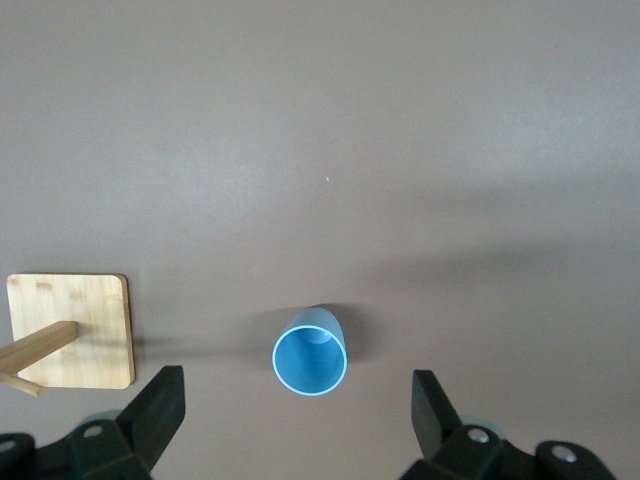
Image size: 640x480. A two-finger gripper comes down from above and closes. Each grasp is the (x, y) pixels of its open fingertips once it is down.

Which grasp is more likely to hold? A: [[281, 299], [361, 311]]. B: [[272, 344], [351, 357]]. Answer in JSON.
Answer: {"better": "B", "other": "slips"}

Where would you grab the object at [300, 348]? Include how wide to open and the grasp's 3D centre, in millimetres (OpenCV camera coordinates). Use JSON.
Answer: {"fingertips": [[273, 342], [350, 358]], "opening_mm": 90, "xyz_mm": [-13, 121, 440]}

